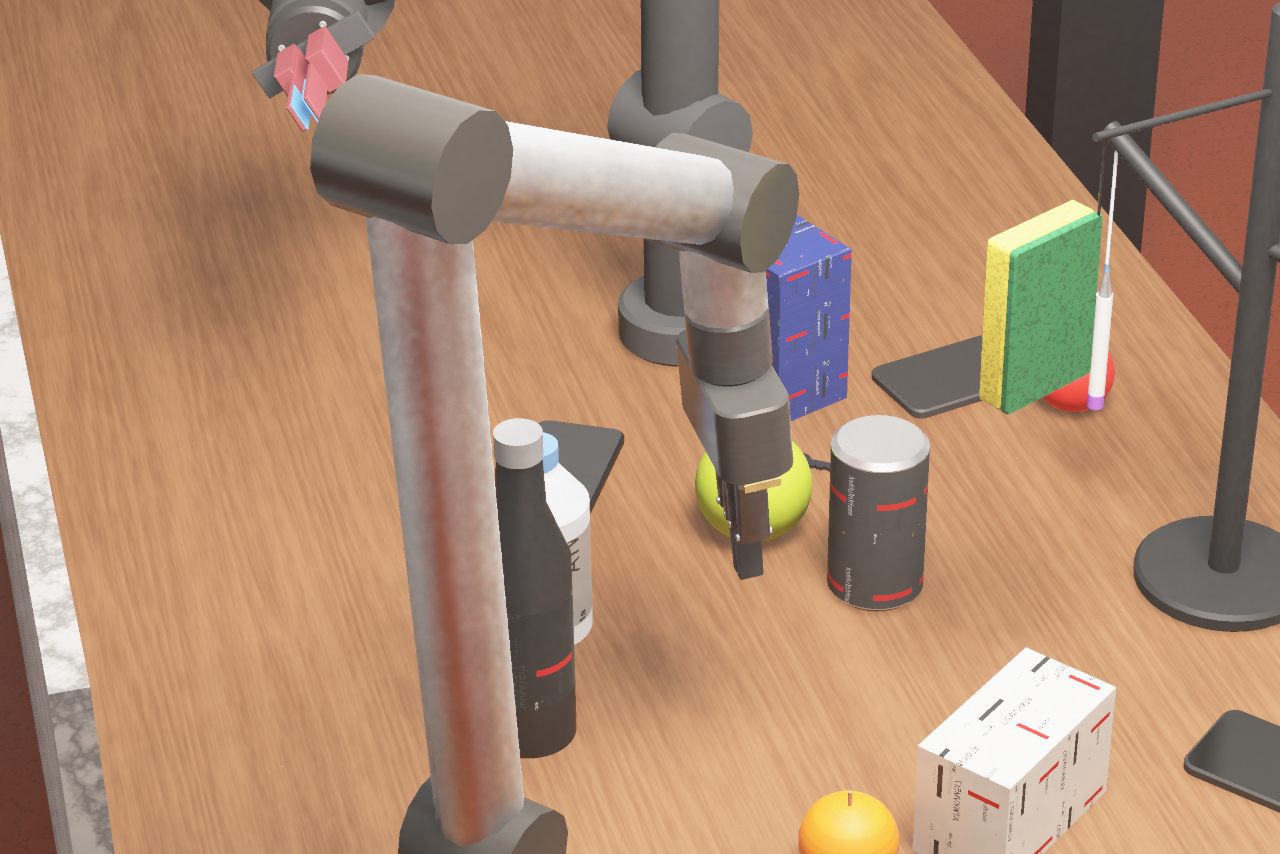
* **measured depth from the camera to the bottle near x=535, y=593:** 1.82 meters
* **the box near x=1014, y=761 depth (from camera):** 1.75 meters
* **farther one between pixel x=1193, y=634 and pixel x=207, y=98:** Pixel x=207, y=98
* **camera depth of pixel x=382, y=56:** 2.73 meters
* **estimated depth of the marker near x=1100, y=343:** 2.05 meters
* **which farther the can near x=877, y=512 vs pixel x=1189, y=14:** Pixel x=1189, y=14
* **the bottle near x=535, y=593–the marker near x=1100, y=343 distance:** 0.47 meters
